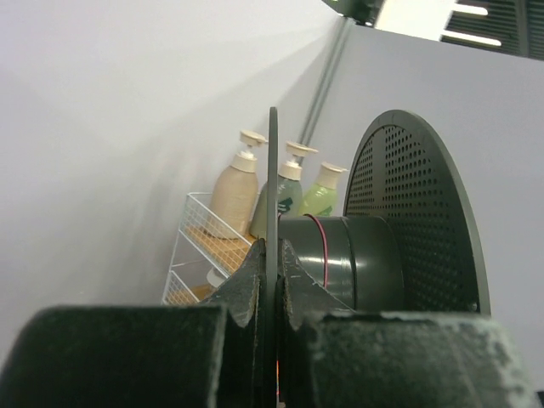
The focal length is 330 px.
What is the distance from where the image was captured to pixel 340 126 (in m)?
0.960

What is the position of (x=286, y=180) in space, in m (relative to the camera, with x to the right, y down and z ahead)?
(0.017, -0.047, 0.651)

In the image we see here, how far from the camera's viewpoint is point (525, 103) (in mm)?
700

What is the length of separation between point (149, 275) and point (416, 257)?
0.787m

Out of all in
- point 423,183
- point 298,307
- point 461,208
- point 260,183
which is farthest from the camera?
point 260,183

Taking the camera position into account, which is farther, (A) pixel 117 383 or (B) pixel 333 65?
(B) pixel 333 65

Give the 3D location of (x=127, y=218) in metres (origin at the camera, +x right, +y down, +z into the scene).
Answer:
(-0.318, 0.030, 0.702)

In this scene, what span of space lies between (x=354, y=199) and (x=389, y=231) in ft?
0.205

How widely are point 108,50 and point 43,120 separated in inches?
5.94

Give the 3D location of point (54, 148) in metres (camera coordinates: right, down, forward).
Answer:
(-0.365, -0.093, 0.541)

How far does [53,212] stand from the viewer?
22.90 inches

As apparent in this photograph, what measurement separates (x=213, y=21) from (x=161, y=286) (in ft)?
2.098

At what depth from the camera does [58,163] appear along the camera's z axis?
55.4cm

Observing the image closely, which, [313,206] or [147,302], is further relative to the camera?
[147,302]

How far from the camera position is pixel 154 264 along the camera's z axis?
81.5 centimetres

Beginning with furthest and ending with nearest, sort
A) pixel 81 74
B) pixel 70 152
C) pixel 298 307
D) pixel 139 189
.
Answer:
pixel 139 189 → pixel 70 152 → pixel 81 74 → pixel 298 307

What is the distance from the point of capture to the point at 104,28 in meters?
0.521

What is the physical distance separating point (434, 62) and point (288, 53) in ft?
1.174

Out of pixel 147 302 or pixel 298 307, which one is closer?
pixel 298 307

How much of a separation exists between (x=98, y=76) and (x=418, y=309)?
0.594 meters

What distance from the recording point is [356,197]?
8.87 inches

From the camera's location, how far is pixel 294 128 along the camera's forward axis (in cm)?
99.7

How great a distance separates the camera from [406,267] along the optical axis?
0.154m
